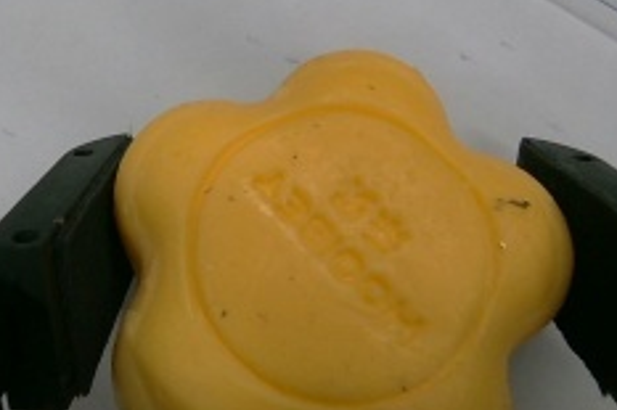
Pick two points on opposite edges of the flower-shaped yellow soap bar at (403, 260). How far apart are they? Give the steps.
Actual size: about 5.2 cm
Endpoints: (133, 260), (570, 260)
Size in the image = 570 - 133 = 437 px
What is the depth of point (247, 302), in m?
0.061
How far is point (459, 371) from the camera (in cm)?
5.9
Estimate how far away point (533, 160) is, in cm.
8.9
